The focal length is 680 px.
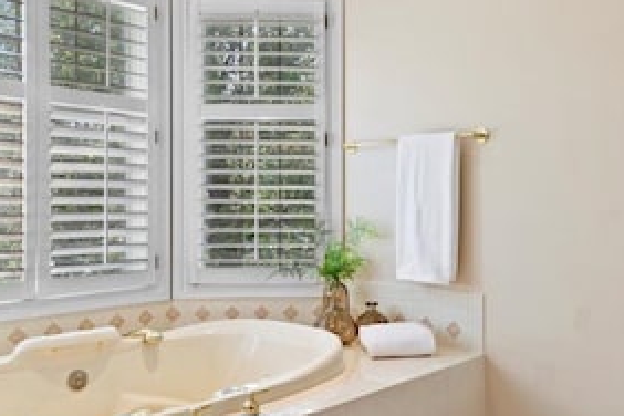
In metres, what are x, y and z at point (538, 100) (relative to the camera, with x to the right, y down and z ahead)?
(0.87, -0.41, 2.56)

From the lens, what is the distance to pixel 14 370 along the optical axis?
8.02 ft

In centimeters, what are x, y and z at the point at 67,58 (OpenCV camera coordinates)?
(-101, -62, 285)

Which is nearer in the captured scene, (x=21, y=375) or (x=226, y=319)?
(x=21, y=375)

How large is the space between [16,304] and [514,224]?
77.8 inches

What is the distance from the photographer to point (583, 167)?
244cm

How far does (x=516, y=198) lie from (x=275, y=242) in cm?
116

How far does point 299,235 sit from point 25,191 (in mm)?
1203

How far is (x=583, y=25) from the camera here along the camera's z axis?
2.44 meters

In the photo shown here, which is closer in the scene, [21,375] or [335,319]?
[21,375]

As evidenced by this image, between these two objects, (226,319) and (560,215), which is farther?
(226,319)

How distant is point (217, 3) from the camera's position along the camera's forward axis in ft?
10.6

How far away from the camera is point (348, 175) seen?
128 inches

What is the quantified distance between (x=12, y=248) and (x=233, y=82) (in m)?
1.22

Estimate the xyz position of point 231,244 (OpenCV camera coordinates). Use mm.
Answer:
(-375, 171, 3218)

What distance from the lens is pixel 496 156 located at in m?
2.70

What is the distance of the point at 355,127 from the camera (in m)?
3.21

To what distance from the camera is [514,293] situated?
2.65 m

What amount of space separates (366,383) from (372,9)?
1.72 m

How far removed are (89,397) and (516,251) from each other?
1740 millimetres

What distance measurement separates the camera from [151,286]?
10.3 feet
